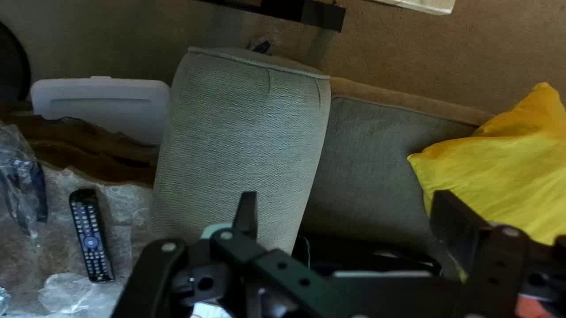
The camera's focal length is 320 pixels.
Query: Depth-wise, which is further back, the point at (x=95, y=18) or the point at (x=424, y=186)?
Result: the point at (x=95, y=18)
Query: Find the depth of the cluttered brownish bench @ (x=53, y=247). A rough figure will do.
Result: roughly 67 centimeters
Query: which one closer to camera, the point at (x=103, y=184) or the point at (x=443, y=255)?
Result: the point at (x=103, y=184)
